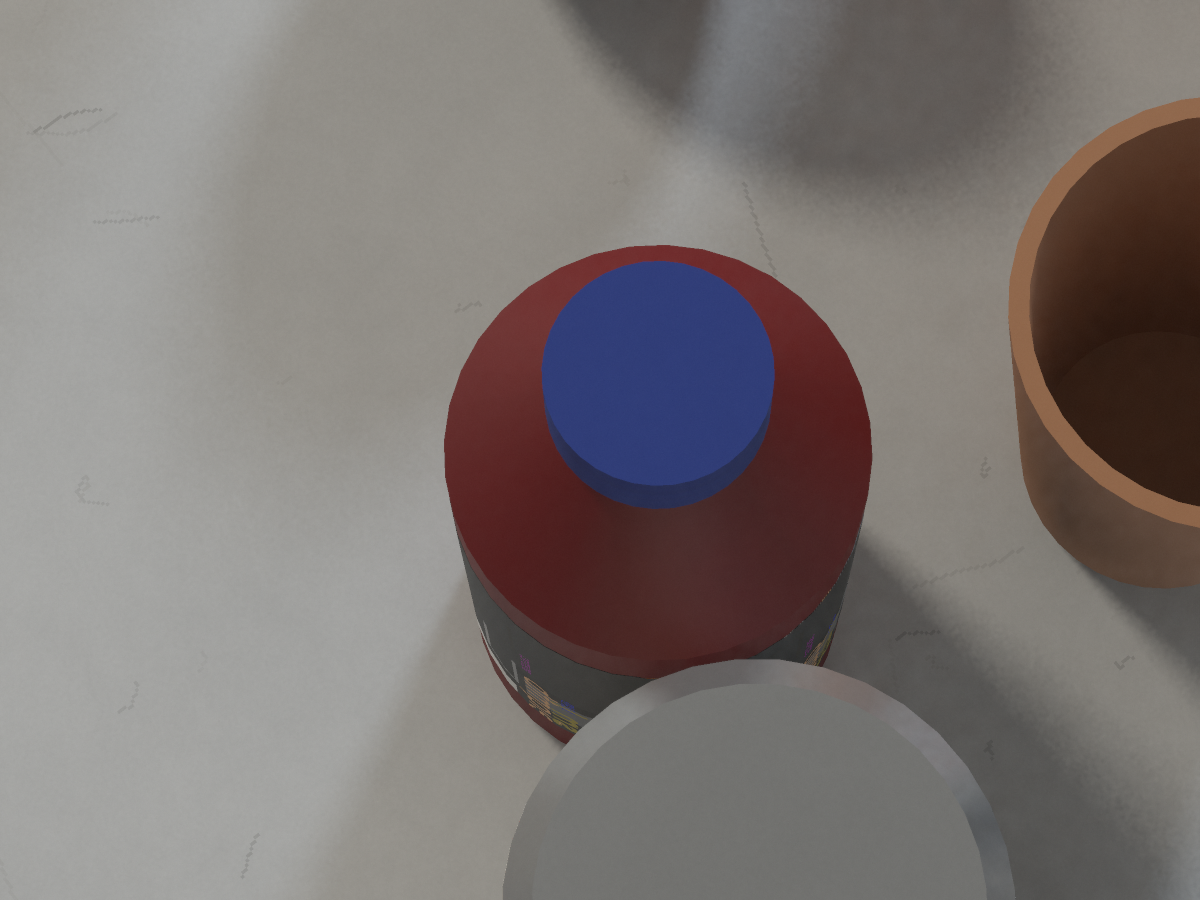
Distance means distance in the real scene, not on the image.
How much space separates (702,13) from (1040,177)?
6.4 cm

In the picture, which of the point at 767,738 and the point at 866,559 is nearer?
the point at 767,738

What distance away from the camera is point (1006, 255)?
61.8 centimetres

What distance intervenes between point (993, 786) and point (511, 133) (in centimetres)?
13.6

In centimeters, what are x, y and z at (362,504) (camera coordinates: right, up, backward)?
(-3.9, -0.9, -60.9)

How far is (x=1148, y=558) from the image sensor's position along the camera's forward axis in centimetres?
56.6

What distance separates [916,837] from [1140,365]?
15.9 centimetres

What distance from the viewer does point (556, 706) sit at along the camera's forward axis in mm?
567

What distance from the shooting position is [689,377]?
475mm

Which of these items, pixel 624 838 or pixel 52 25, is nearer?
pixel 624 838

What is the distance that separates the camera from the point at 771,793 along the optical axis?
0.474m

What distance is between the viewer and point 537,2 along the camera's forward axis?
630mm

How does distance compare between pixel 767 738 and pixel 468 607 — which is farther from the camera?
pixel 468 607

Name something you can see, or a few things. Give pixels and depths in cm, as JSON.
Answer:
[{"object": "bottle", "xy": [653, 477], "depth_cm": 47.2}]

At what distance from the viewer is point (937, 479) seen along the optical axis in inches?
23.97

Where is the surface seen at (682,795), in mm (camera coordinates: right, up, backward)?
(11, -44, -474)

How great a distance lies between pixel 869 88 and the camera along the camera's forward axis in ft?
2.052
